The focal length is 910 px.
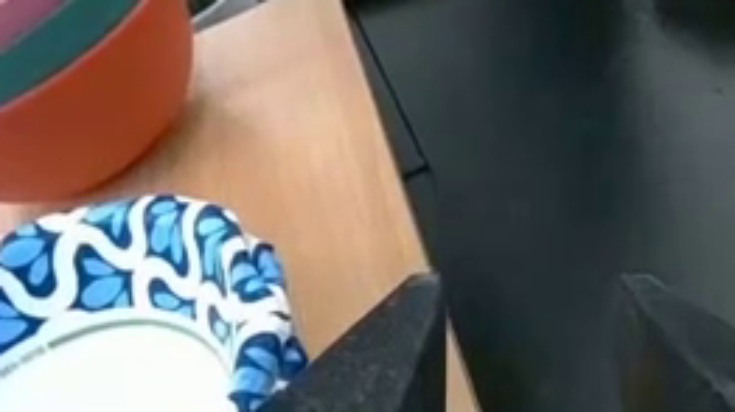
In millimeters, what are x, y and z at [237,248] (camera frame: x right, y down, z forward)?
(-37, 12, 268)

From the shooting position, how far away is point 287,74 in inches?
17.14

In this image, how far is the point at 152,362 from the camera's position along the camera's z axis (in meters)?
0.313

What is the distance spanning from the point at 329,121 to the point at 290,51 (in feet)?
0.236

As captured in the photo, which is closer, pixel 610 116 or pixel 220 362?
pixel 220 362

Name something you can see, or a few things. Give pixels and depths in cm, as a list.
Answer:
- red bowl [63, 124]: 37.0 cm
- green bowl [91, 32]: 36.1 cm

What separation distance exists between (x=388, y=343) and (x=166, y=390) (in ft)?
0.766

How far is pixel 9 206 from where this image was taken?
0.440m

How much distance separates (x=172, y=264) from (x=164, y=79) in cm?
12.2

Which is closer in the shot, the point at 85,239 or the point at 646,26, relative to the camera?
the point at 85,239

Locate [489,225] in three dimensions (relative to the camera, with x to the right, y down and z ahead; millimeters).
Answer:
(71, 11, 523)

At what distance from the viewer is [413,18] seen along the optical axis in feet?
2.358

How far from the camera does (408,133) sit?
2.020ft

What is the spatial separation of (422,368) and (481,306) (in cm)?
40.8

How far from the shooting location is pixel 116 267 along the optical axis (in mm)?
315

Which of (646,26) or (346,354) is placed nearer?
(346,354)

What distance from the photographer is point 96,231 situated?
12.33 inches

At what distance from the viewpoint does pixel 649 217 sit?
18.87 inches
